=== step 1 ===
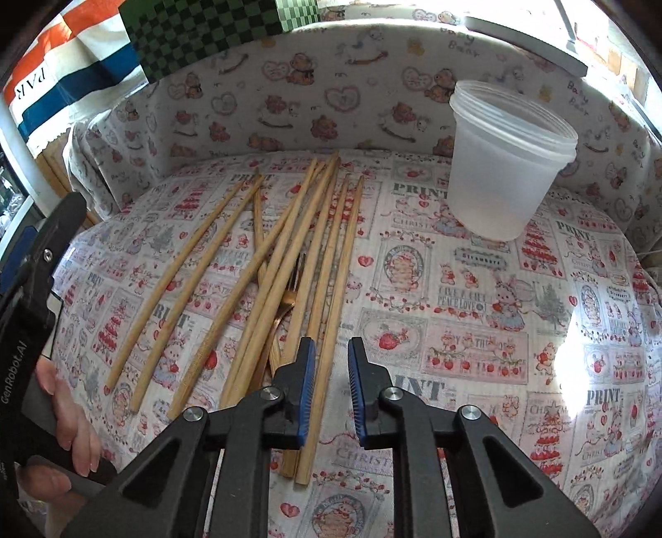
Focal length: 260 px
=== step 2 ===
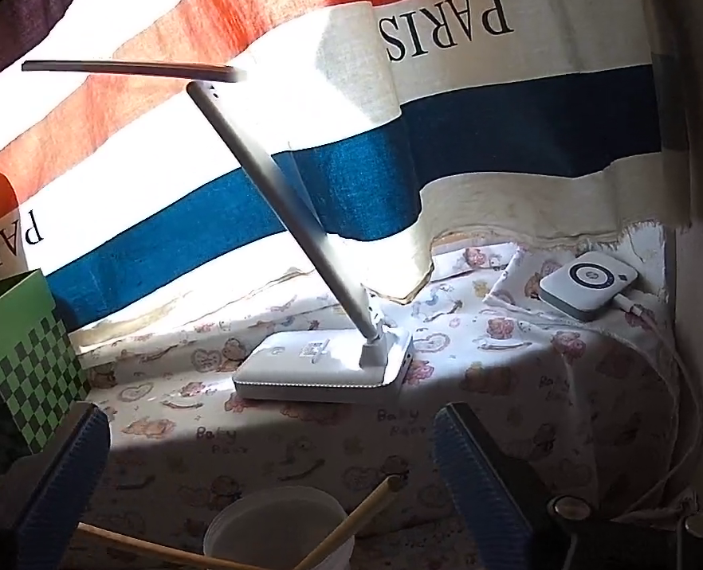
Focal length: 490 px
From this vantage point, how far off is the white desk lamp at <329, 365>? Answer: 0.353 meters
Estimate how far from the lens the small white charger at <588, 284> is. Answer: 0.387 meters
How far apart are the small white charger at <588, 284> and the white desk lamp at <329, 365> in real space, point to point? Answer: 0.231 meters
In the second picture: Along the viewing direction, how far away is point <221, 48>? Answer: 0.316 meters
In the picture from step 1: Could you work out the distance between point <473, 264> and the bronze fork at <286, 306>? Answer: 0.135 meters
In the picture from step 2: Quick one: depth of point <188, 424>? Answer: 0.346 meters
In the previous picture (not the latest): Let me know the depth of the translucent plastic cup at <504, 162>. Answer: 0.114 meters
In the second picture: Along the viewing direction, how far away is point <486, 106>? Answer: 0.322 meters
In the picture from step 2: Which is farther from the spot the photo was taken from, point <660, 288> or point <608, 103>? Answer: Point <660, 288>
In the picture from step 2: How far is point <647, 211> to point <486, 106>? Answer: 0.146 meters
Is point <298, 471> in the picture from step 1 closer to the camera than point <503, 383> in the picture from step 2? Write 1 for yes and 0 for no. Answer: 1
